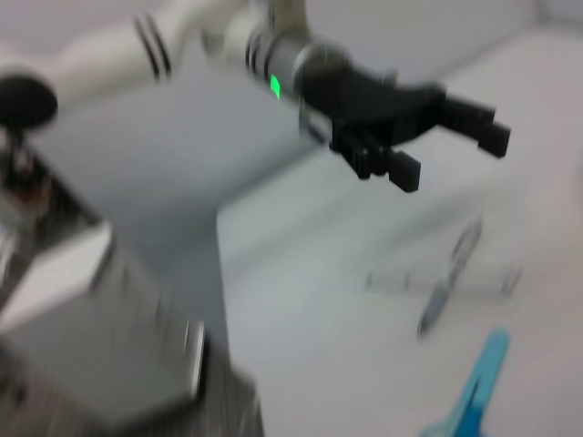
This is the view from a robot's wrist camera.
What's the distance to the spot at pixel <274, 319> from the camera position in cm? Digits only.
59.6
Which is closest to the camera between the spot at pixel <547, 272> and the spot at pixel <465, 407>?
spot at pixel <465, 407>
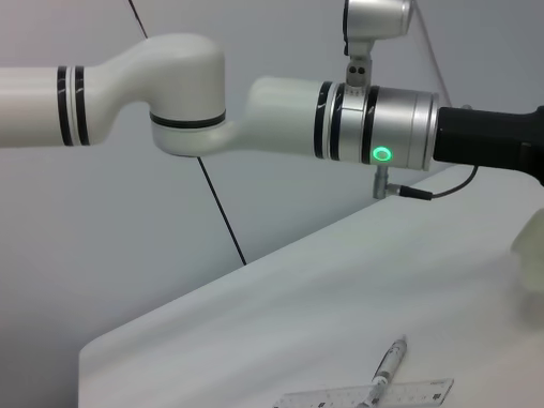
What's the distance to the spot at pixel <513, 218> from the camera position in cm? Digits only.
69.5
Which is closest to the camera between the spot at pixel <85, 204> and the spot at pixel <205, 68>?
spot at pixel <205, 68>
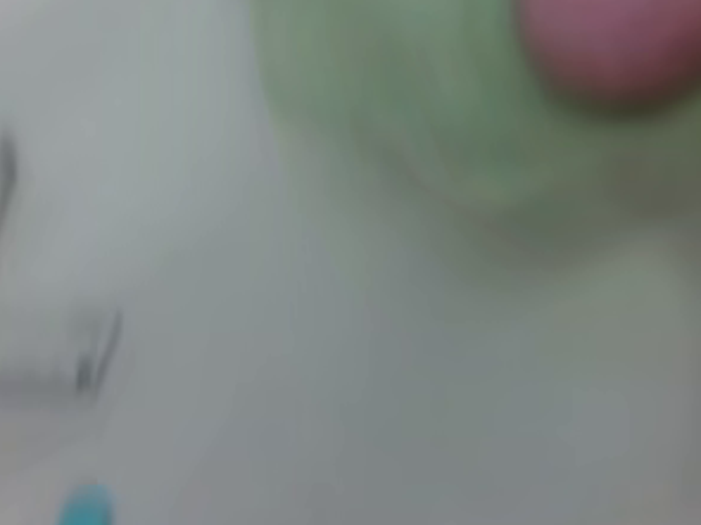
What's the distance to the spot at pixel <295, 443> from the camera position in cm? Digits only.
42.0
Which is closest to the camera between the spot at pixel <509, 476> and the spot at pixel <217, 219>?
spot at pixel <509, 476>
